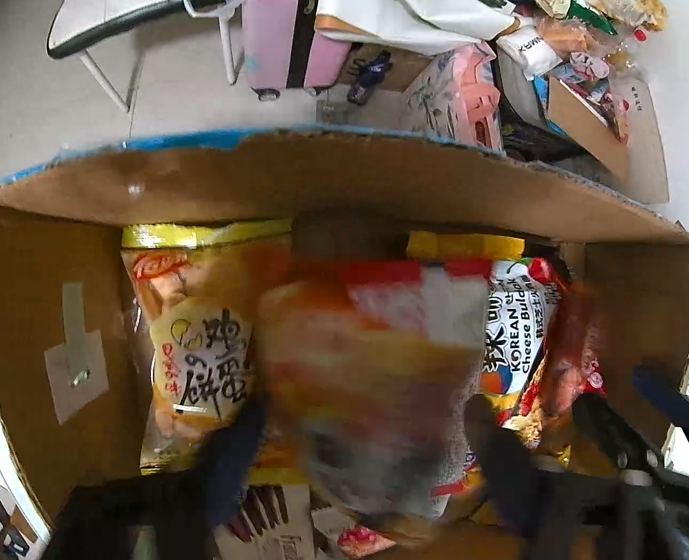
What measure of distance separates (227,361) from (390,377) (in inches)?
2.57

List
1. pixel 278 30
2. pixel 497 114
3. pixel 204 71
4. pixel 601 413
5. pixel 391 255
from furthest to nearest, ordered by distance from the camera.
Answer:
pixel 204 71 → pixel 497 114 → pixel 278 30 → pixel 391 255 → pixel 601 413

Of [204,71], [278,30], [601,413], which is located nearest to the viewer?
[601,413]

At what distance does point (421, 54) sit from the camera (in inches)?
24.35

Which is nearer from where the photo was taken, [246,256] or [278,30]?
[246,256]

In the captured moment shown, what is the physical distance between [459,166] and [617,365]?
0.714ft

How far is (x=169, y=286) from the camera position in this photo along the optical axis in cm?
13.2

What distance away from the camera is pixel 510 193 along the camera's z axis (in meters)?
0.096

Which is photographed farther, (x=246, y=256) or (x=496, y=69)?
(x=496, y=69)

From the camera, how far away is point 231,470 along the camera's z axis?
7.9cm

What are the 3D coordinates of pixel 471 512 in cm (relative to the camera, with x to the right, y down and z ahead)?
(10.5, 19.2, 20.9)

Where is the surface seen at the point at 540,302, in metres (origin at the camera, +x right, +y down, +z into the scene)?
(0.108, 0.011, 0.160)

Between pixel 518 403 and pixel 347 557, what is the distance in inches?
6.13

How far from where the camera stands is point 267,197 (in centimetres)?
10.9

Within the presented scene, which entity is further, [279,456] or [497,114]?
[497,114]

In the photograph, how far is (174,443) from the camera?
0.120 m

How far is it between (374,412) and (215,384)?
6.4 centimetres

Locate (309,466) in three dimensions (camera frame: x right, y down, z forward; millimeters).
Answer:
(-16, 80, 126)

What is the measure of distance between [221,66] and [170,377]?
3.191 ft

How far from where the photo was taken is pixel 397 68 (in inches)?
27.47

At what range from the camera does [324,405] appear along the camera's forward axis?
119mm

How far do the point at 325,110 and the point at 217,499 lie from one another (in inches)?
36.99

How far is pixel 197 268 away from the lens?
0.137 metres
